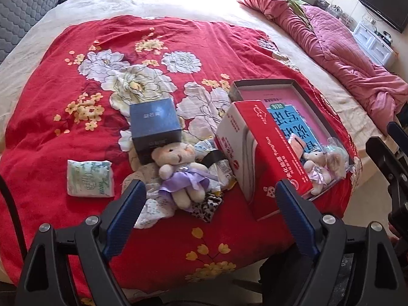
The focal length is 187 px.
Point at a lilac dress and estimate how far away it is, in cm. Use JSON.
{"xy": [181, 170], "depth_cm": 23.7}
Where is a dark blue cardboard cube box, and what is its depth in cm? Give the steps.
Pixel: (156, 125)
Edges: (131, 136), (180, 125)
Apparent size = sqrt((180 - 131)**2 + (136 - 125)**2) = 50 px
Physical size ~ 7.3 cm
Distance = focal length * physical size / apparent size = 187 * 7.3 / 50 = 27.3 cm
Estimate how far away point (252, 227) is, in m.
0.267
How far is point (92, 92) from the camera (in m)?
0.341
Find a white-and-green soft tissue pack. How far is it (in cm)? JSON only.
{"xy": [90, 178], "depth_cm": 22.2}
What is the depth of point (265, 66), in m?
0.549
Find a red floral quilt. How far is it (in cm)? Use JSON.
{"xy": [98, 89], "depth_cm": 35.4}
